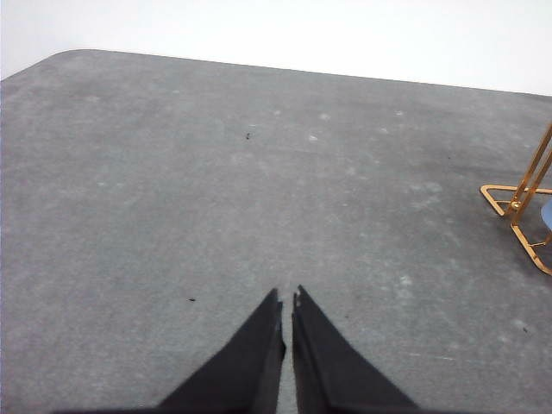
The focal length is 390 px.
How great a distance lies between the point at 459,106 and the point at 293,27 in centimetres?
29.8

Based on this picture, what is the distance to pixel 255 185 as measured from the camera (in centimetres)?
37.7

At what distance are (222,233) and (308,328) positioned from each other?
0.731ft

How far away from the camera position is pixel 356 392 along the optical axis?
74 mm

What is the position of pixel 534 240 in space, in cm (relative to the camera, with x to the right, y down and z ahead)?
(21.7, 3.0, 34.6)

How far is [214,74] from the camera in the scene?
25.15 inches

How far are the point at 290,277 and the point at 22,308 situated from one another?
169mm

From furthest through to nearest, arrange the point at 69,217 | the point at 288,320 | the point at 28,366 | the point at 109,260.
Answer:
the point at 69,217
the point at 109,260
the point at 28,366
the point at 288,320

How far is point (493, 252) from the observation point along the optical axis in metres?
0.327

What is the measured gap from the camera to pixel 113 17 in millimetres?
659

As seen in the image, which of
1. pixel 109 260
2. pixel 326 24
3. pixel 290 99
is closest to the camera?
pixel 109 260

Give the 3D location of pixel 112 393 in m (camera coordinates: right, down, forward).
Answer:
(-0.090, 0.096, 0.202)

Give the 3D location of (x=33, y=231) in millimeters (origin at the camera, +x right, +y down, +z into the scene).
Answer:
(-191, 19, 296)

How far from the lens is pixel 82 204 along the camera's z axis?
0.328m

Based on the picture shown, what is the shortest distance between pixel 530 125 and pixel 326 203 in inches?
15.67

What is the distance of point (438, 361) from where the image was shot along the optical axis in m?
0.236

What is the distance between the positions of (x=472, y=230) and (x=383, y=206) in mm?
79

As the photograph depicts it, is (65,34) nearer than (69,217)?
No

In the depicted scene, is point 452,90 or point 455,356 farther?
point 452,90

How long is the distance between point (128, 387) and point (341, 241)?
0.183m

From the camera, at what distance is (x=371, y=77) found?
698mm

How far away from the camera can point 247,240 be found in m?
0.310

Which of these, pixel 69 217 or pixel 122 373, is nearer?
pixel 122 373
